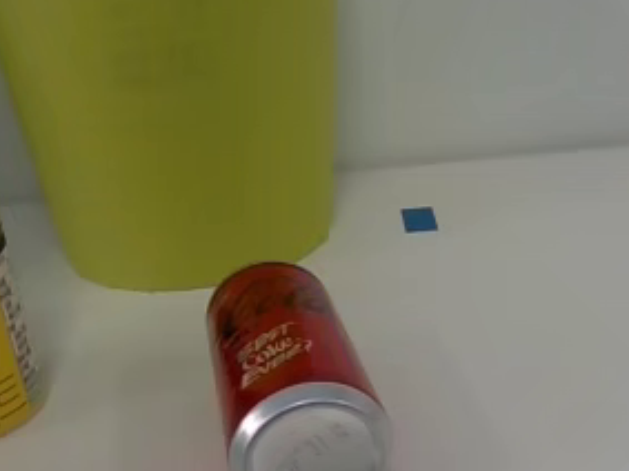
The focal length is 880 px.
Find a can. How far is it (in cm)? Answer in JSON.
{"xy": [301, 418], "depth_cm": 26.3}
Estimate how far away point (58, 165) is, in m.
0.435
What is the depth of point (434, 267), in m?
0.458
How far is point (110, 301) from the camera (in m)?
0.454
